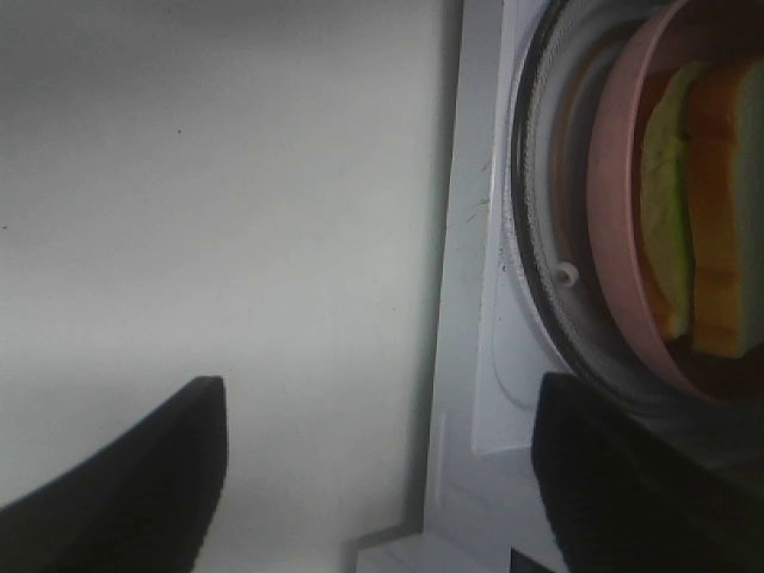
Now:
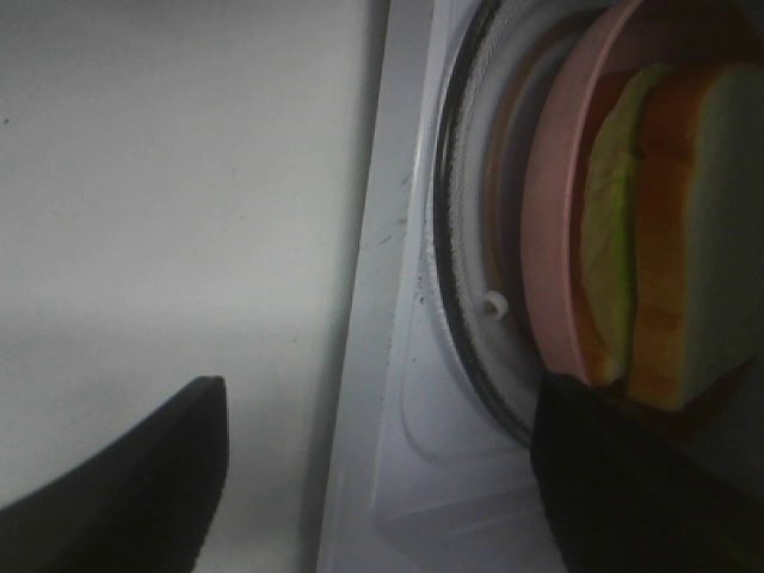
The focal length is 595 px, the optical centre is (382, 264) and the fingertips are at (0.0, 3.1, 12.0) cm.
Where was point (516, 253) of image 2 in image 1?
[583, 229]
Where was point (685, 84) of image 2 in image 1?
[723, 75]
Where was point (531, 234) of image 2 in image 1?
[598, 207]
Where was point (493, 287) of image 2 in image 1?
[565, 258]
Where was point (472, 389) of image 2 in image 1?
[552, 346]
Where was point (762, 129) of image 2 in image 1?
out of view
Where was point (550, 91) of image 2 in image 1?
[605, 87]
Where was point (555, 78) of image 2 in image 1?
[608, 77]
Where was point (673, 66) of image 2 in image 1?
[710, 62]
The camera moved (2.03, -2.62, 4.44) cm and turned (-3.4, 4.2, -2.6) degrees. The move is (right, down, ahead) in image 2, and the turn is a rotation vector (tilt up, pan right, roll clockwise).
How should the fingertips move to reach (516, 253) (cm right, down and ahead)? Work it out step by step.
Same point in image 1: (583, 229)
Lens distortion: small
With the camera's turn undone = (583, 229) rotated by (3.4, -4.2, 2.6) degrees = (538, 203)
Parallax in y = 203 - 253 = -50 px
Pixels from centre = 203 - 264 = -61 px
Depth = (focal length * move down - pixels from centre * move ahead) / parallax = (595 * (-2.62) - (-61) * 4.44) / (-50) = (-1558.9 - (-270.84)) / (-50) = -1288.06 / (-50) = 25.8 cm
Right of the camera = (x - centre x) * depth / focal length = (516 - 382) * 25.8 / 595 = 5.8 cm
Down from the camera = (y - centre y) * depth / focal length = (253 - 264) * 25.8 / 595 = -0.5 cm
From the fingertips = (right, down, depth) - fingertips = (5.8, -0.5, 25.8) - (0.0, 3.1, 12.0) = (5.8, -3.6, 13.8) cm
Between the fingers? no
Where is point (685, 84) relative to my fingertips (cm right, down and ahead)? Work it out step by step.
Same point in image 1: (723, 75)
Lens distortion: small
With the camera's turn undone = (723, 75) rotated by (3.4, -4.2, 2.6) degrees = (682, 58)
Parallax in y = 58 - 84 = -26 px
Pixels from centre = 58 - 264 = -206 px
Depth = (focal length * move down - pixels from centre * move ahead) / parallax = (595 * (-2.62) - (-206) * 4.44) / (-26) = (-1558.9 - (-914.64)) / (-26) = -644.26 / (-26) = 24.8 cm
Right of the camera ~ 12.5 cm
Down from the camera ~ -7.4 cm
From the fingertips = (right, down, depth) - fingertips = (12.5, -7.4, 24.8) - (0.0, 3.1, 12.0) = (12.5, -10.5, 12.8) cm
Between the fingers? no
